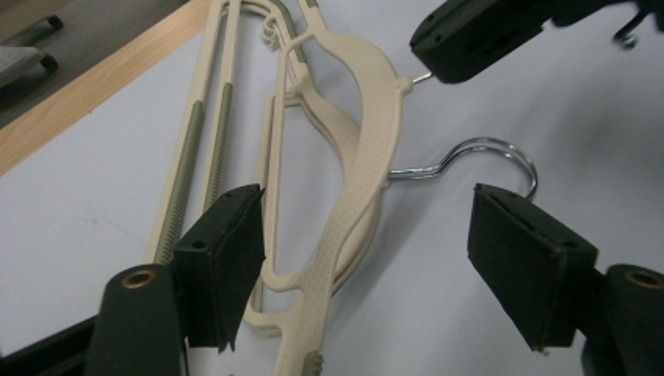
Of point [144, 253] and point [334, 83], the one nearer the lens is point [144, 253].
Point [577, 256] is at a depth of 6.6 cm.
Between point [624, 235] and point [144, 138], the nearer to the camera turns out to be point [624, 235].
The estimated depth of point [539, 127] from the camera is 19.8 cm.
The range from the camera to point [8, 242] is 21.1 cm.
